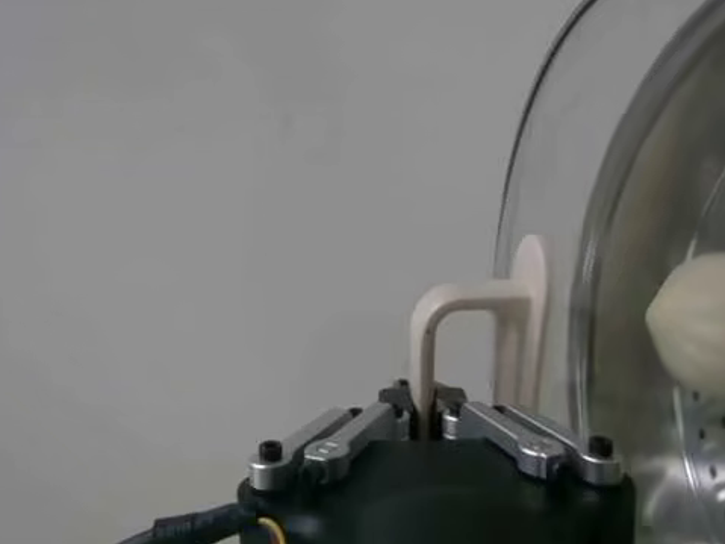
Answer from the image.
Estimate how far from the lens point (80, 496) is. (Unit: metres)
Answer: 0.548 meters
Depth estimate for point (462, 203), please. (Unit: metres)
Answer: 0.481 meters
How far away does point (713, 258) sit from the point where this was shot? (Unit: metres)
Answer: 0.257 meters
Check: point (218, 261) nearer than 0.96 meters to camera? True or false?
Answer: true
